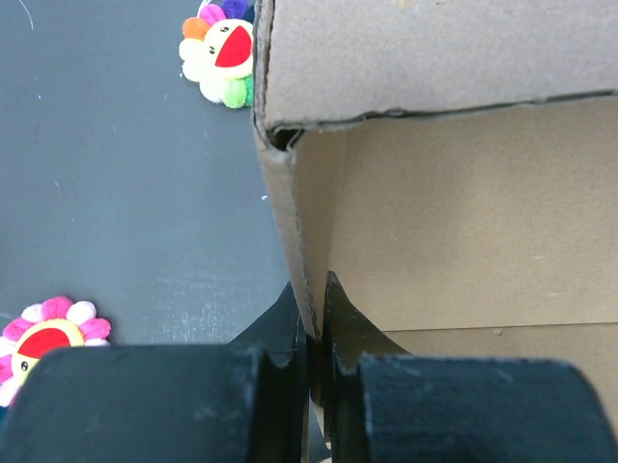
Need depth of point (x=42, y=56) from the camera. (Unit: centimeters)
27.0 cm
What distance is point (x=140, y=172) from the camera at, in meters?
0.247 m
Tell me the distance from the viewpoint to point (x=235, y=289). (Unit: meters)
0.228 m
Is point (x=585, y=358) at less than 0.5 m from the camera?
yep
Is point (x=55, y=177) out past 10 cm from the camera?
yep
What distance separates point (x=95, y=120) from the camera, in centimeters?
25.7 cm
